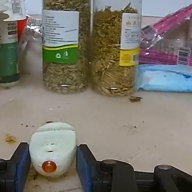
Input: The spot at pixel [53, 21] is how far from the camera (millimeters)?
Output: Approx. 277 mm
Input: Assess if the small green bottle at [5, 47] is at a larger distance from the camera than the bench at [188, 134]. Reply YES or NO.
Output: YES
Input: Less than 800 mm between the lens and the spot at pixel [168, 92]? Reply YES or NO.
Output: YES
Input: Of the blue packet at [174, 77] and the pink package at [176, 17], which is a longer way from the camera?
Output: The pink package
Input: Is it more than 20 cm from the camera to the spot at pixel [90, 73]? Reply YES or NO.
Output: YES
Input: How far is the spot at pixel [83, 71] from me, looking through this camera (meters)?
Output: Approx. 0.310 m
